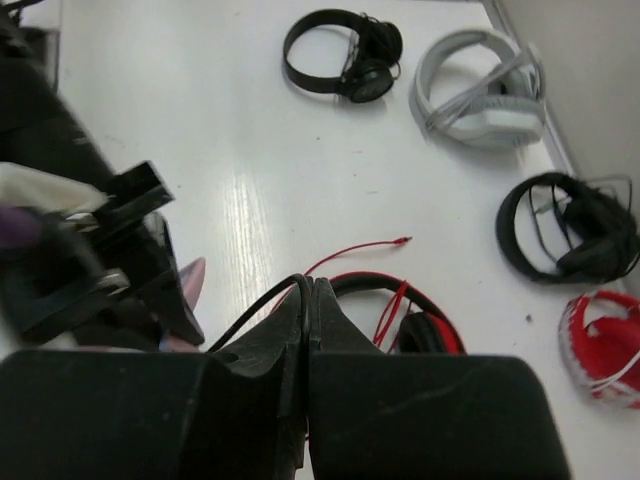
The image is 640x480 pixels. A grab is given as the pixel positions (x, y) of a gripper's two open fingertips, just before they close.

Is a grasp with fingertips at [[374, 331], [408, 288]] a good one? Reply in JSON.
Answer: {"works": false, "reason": "blocked"}

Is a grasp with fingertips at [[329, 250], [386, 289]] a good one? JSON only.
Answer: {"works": false, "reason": "finger_hits_object"}

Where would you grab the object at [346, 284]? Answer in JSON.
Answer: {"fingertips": [[343, 267], [402, 312]]}

